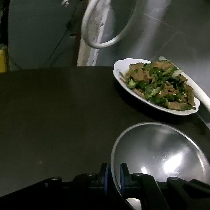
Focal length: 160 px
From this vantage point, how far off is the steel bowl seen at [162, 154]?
Somewhere near 0.186 m.
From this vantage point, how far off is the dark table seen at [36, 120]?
Somewhere near 0.227 m.
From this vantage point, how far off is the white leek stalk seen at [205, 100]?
Somewhere near 0.305 m.
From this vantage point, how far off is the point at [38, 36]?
Somewhere near 0.819 m.
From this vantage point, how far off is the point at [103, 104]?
Somewhere near 0.285 m.
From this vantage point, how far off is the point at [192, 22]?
Somewhere near 0.326 m.
